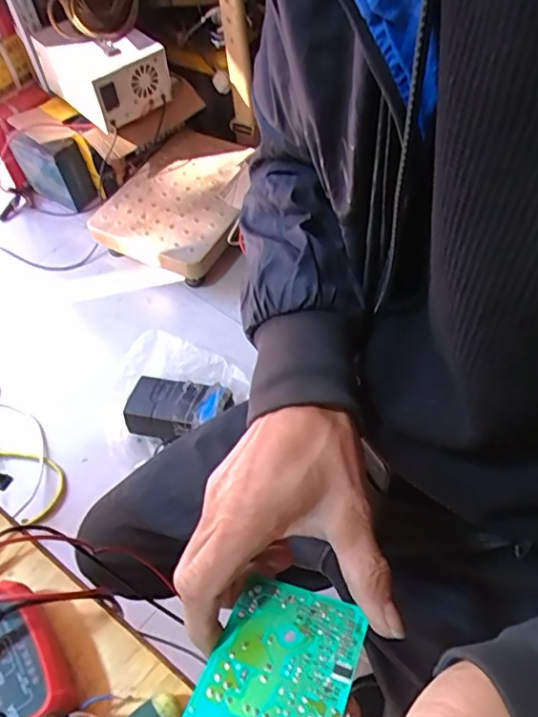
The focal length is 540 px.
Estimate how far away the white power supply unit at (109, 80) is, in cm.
126.5
